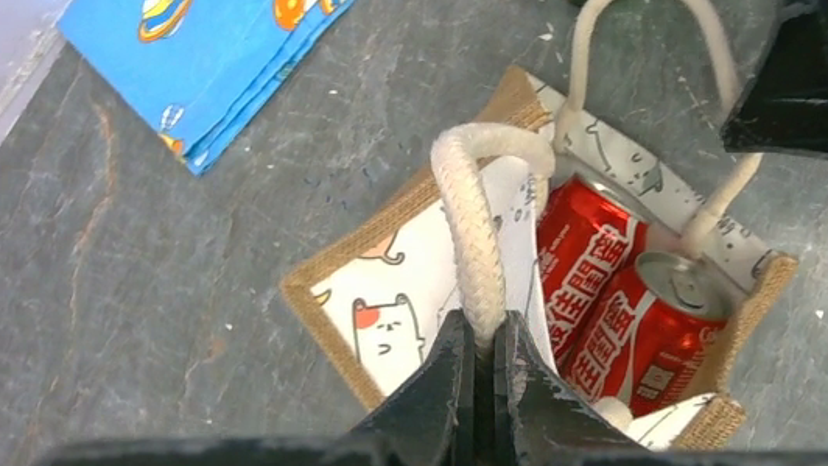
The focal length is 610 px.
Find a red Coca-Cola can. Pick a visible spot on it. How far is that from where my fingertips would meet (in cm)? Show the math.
Where the fingertips would meet: at (486, 317), depth ~ 14.9 cm
Red Coca-Cola can: at (665, 309), depth ~ 31.3 cm
Forward = object depth - fingertip depth = 31.3 - 14.9 = 16.4 cm
Right of the fingertips ~ 8.9 cm
Down from the fingertips ~ 1.7 cm
Distance = sqrt(forward**2 + right**2 + down**2) = sqrt(16.4**2 + 8.9**2 + 1.7**2) = 18.7 cm
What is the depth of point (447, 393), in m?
0.092
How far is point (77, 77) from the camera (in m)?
0.491
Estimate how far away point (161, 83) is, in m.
0.461
